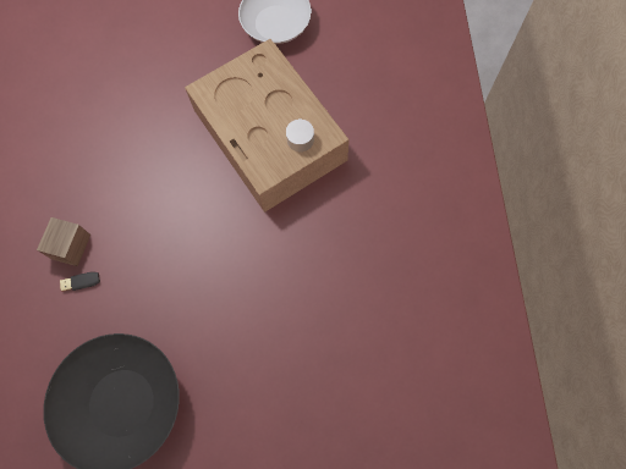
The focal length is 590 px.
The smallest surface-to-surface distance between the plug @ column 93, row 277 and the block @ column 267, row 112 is 19.0 cm.
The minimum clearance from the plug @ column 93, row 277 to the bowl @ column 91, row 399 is 7.1 cm.
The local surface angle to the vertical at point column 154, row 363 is 50°.
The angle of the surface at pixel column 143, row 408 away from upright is 90°.
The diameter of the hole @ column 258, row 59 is 1.7 cm.
